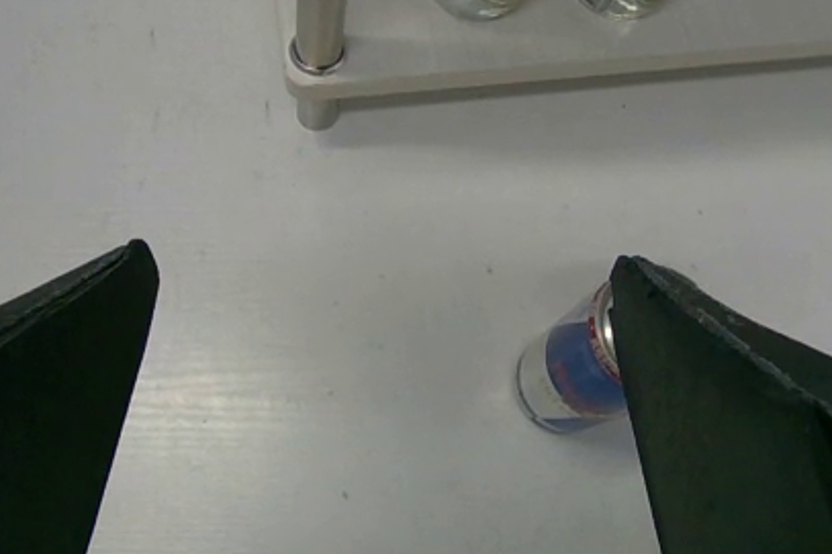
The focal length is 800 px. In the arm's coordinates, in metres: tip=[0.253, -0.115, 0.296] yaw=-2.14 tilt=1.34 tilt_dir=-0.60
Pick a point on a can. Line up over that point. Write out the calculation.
Can: pixel (567, 373)
Spot straight below the gripper: (311, 456)
Error right in the image ≈ 0.105 m
Error up in the image ≈ 0.028 m
Image right, in the arm's axes = (cos(yaw), sin(yaw)) = (cos(-2.14), sin(-2.14)) = (-0.539, -0.842)
Image up, in the arm's axes = (-sin(yaw), cos(yaw)) = (0.842, -0.539)
Move = error right × image right + error up × image up = 0.105 × (-0.539, -0.842) + 0.028 × (0.842, -0.539) = (-0.033, -0.104) m
New position = tip + move = (0.253, -0.115) + (-0.033, -0.104) = (0.220, -0.219) m
Distance to move = √((-0.033)² + (-0.104)²) = 0.109 m
Lined up before the move (within 0.02 m)? 0.109 ≥ 0.02, so no
